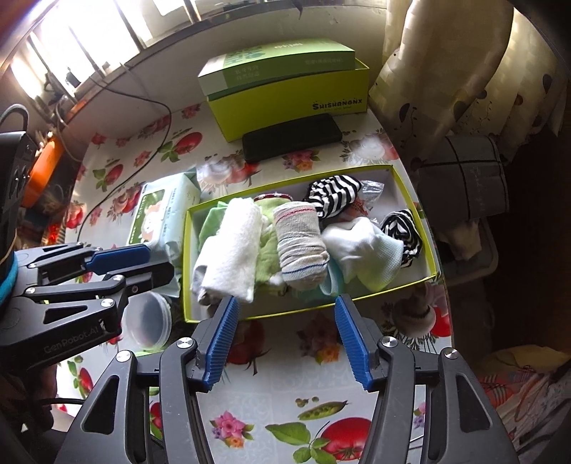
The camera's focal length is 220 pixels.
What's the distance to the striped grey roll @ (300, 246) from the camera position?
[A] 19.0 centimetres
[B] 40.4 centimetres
[A] 19.0 centimetres
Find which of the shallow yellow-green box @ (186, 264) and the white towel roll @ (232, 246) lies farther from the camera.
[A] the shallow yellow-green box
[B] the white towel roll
[A] the shallow yellow-green box
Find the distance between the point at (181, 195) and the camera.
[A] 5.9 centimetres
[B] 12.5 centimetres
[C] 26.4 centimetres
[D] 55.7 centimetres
[C] 26.4 centimetres
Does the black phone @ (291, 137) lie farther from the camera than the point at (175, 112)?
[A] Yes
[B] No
[B] No
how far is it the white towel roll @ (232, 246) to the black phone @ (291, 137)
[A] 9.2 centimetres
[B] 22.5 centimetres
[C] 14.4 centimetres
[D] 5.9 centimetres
[B] 22.5 centimetres
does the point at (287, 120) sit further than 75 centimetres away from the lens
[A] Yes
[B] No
[B] No
